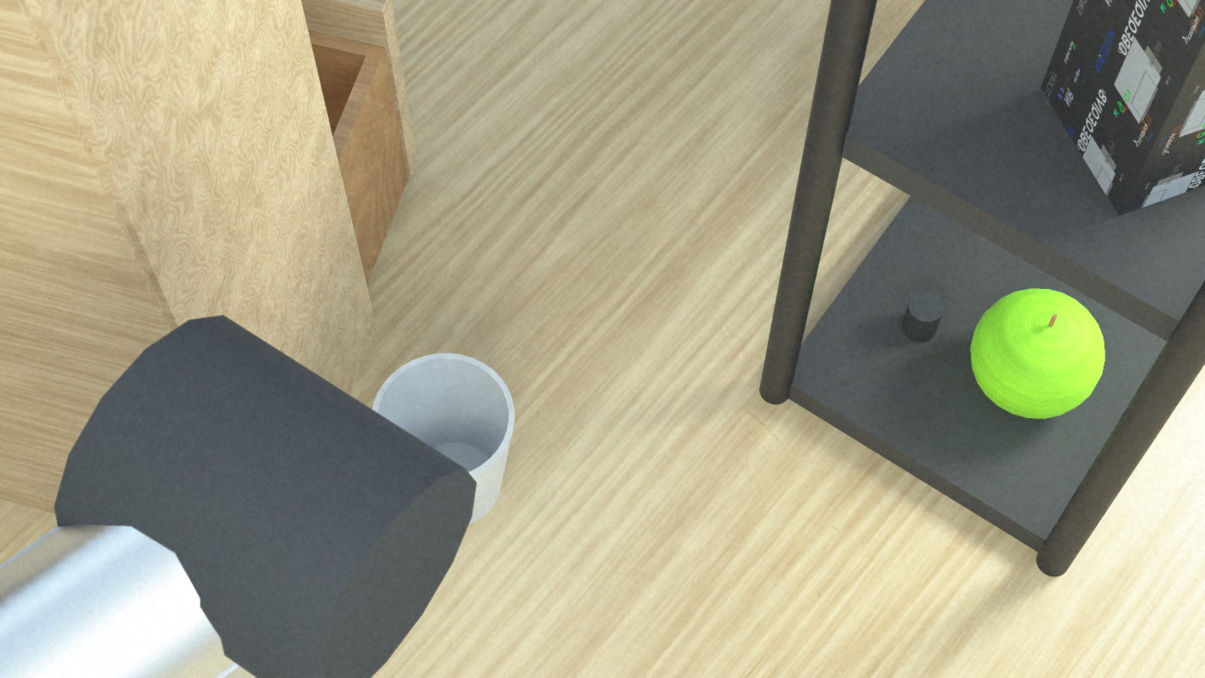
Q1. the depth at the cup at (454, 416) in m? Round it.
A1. 0.96

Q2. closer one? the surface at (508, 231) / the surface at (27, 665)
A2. surface at (27, 665)

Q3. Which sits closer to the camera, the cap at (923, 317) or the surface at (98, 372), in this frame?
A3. surface at (98, 372)

